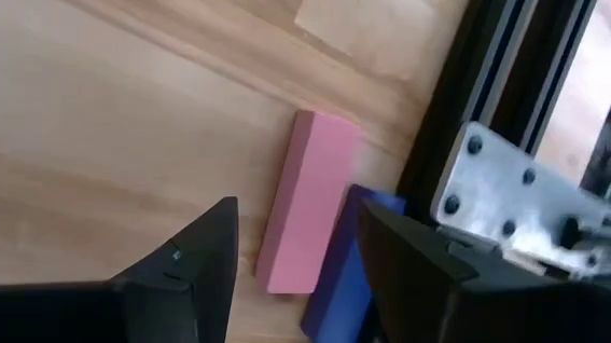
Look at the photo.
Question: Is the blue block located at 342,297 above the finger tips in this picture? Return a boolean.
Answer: False.

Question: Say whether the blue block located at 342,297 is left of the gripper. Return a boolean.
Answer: False

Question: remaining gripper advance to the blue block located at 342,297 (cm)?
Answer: 3.6 centimeters.

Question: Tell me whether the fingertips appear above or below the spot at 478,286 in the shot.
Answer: Above.

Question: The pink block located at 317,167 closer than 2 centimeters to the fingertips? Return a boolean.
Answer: False

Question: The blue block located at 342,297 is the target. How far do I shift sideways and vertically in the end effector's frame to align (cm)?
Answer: 2.2 centimeters right, 6.8 centimeters down.

